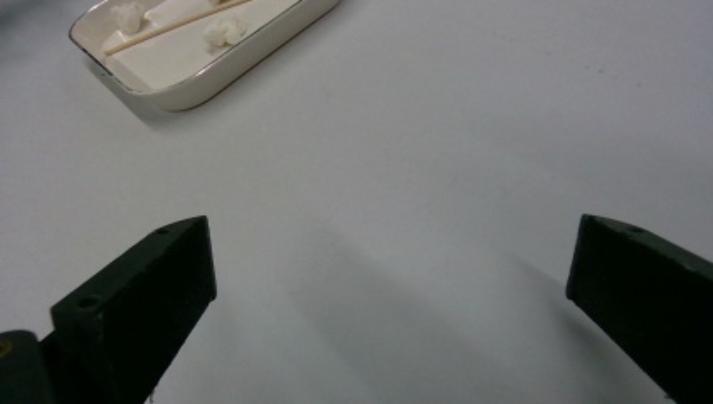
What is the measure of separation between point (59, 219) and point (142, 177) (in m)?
0.041

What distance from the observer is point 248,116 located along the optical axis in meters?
0.179

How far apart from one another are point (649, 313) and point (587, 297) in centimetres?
1.5

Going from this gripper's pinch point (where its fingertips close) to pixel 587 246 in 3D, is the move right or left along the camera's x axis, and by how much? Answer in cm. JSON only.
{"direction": "right", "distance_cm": 4.2}

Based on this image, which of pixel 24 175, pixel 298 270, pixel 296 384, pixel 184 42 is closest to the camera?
pixel 296 384

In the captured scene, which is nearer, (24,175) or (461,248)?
(461,248)

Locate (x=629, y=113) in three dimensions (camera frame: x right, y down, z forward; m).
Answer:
(0.101, -0.032, 0.134)

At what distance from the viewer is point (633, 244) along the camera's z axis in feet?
0.227

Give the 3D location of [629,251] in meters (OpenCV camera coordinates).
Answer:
(0.053, 0.010, 0.070)

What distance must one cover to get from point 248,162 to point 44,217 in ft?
0.330

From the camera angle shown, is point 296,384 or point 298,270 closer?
point 296,384

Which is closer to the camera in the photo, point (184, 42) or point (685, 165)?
point (685, 165)

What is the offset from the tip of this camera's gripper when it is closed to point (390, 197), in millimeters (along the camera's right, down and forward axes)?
(4, -8, 22)

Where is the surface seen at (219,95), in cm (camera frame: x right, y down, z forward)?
(-7.3, -5.7, 19.5)

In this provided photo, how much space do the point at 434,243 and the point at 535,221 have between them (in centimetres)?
3.3

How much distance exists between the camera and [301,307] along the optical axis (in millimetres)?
118

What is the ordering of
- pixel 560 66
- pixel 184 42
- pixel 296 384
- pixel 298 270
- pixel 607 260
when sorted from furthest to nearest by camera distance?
pixel 184 42 > pixel 560 66 > pixel 298 270 > pixel 296 384 > pixel 607 260

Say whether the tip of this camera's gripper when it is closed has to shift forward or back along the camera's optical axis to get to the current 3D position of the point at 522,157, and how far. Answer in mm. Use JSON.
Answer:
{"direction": "forward", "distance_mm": 20}

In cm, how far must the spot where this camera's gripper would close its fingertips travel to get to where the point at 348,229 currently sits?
2.1

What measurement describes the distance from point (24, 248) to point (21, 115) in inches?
4.67

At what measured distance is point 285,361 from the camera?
0.357 ft

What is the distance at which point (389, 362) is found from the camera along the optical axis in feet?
0.336

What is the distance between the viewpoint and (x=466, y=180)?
132mm

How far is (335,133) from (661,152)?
11.9 centimetres

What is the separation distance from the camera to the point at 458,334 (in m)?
0.103

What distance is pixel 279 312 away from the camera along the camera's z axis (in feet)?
0.387

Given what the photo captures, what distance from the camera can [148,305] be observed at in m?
0.065
